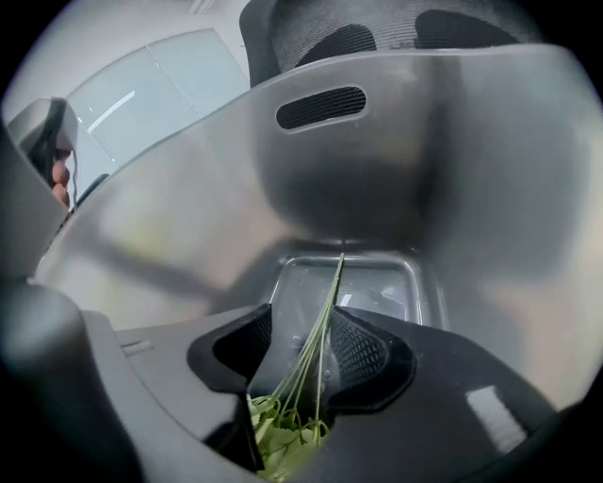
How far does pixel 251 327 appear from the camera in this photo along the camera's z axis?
67 millimetres

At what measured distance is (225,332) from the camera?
5.1 cm
